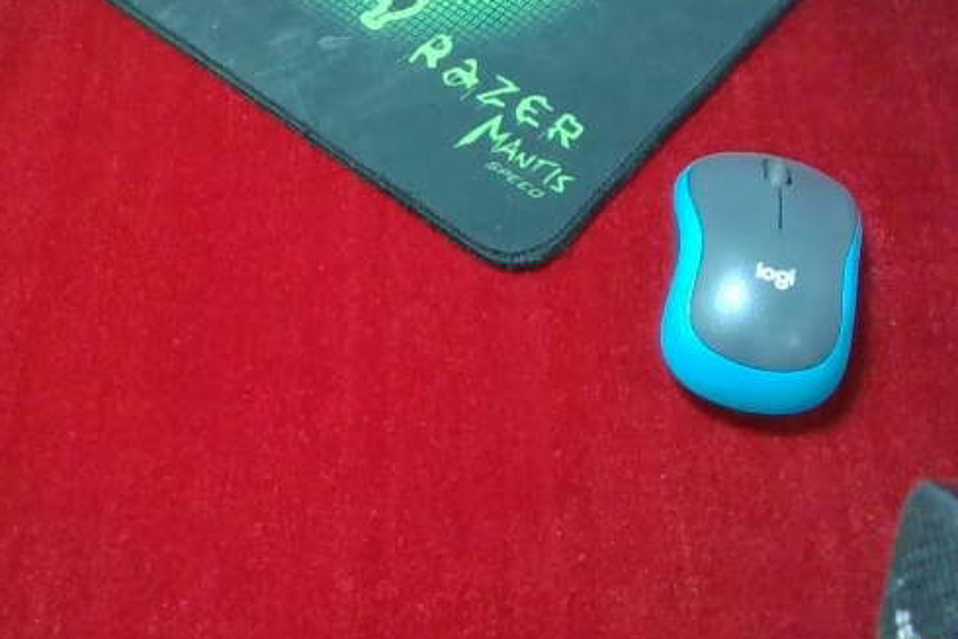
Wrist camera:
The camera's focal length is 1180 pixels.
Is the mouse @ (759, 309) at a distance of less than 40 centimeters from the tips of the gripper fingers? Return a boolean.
True
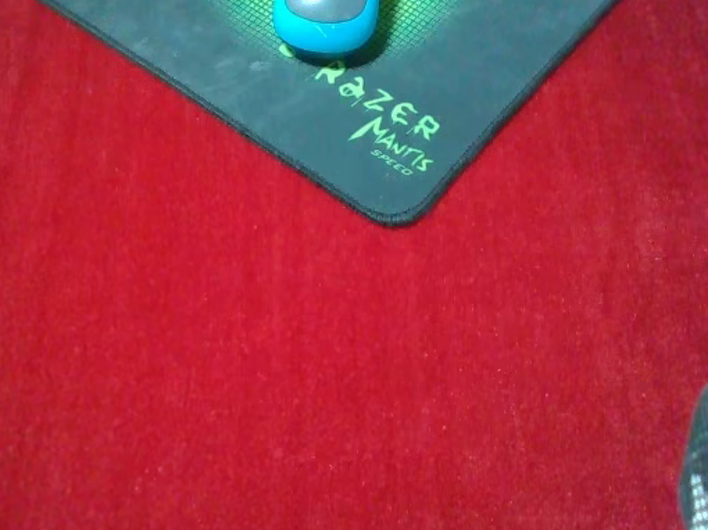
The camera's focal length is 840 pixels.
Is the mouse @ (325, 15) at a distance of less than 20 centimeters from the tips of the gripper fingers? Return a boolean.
False
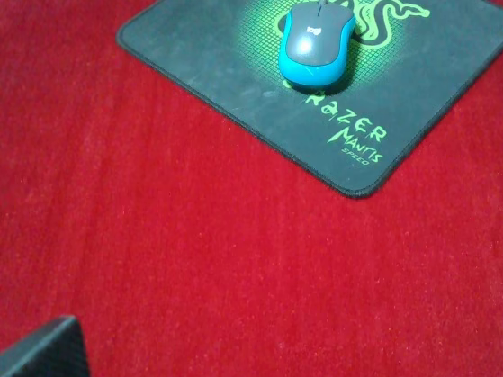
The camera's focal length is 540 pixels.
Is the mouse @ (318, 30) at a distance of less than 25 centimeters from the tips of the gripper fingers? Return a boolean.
False
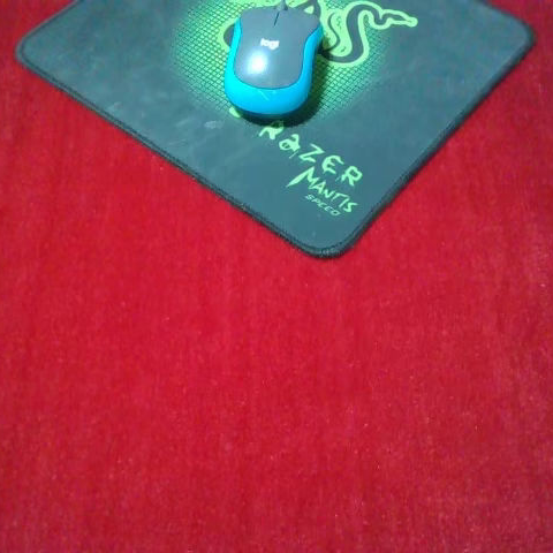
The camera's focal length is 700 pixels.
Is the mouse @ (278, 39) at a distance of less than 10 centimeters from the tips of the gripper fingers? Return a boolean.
False
